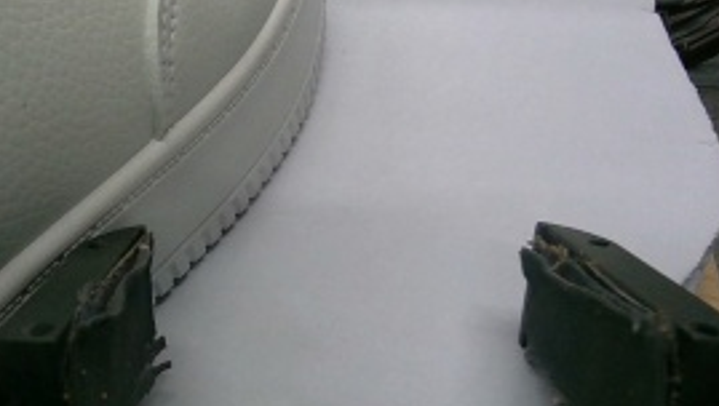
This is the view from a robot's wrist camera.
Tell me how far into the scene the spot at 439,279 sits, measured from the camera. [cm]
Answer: Around 12cm.
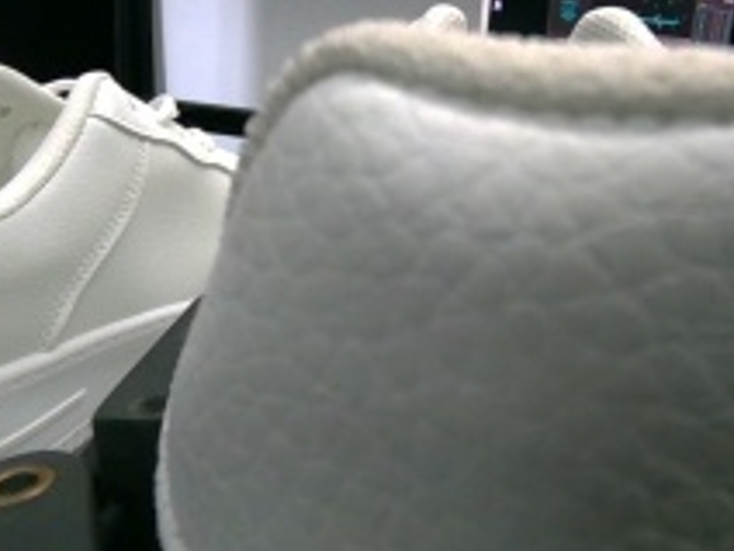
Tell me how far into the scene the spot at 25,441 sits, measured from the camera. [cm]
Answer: Around 20cm.
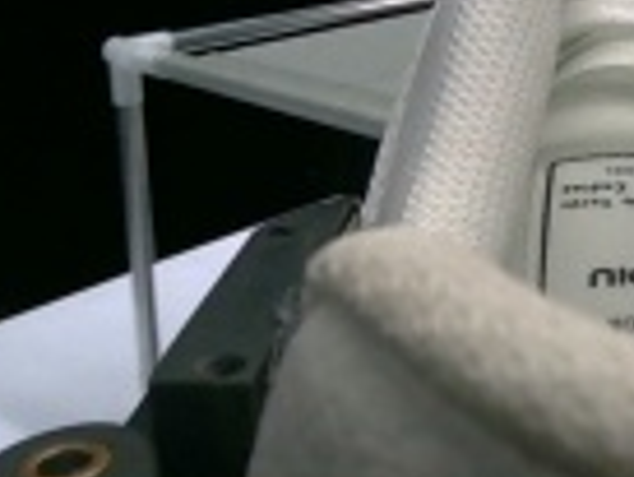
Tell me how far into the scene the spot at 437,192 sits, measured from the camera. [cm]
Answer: Around 9cm.
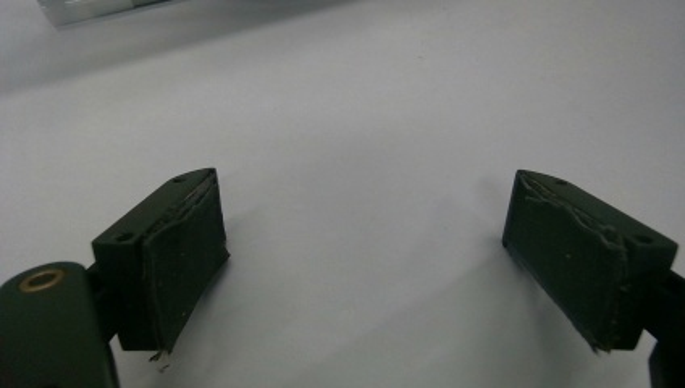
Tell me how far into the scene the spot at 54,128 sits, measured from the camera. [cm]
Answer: Around 13cm.
